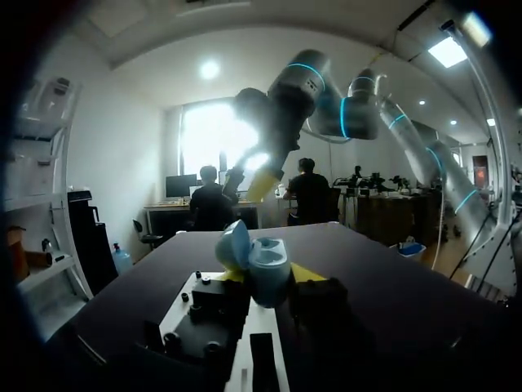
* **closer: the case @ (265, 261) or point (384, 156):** case @ (265, 261)
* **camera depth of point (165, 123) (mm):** 2414
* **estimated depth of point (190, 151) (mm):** 2603
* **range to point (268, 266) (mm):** 95
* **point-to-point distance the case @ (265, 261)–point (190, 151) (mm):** 2955
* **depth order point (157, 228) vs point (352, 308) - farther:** point (157, 228)
